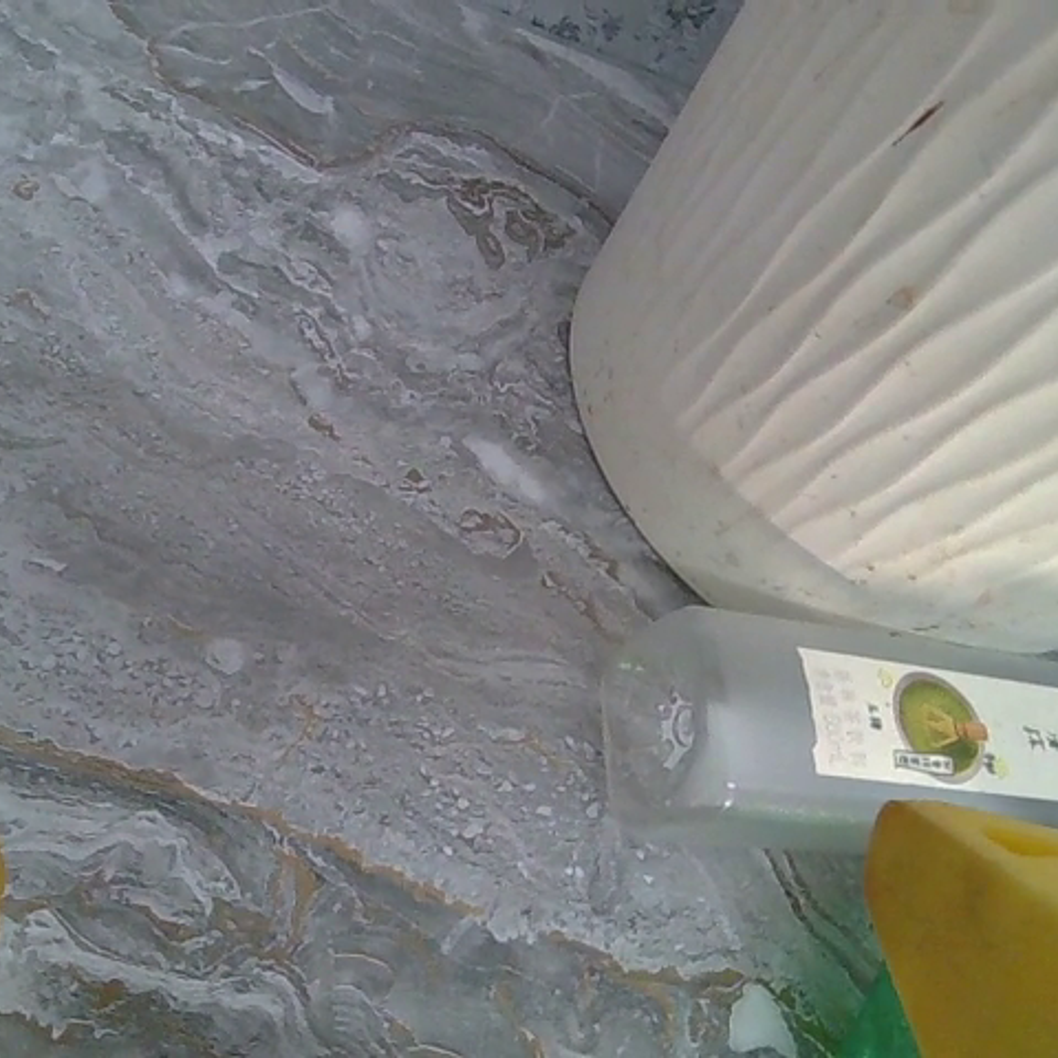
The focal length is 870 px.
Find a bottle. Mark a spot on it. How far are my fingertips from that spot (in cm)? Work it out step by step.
Where the fingertips would meet: at (428, 855), depth ≈ 9.3 cm
Bottle: at (765, 732), depth ≈ 21.0 cm
Ahead = object depth − fingertip depth = 21.0 − 9.3 = 11.7 cm
Right of the fingertips ≈ 8.4 cm
Down from the fingertips ≈ 1.4 cm
Straight-line distance = √(ahead² + right² + down²) = √(11.7² + 8.4² + 1.4²) = 14.5 cm
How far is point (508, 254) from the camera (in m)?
0.34
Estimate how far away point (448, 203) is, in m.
0.34
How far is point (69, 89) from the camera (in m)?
0.31
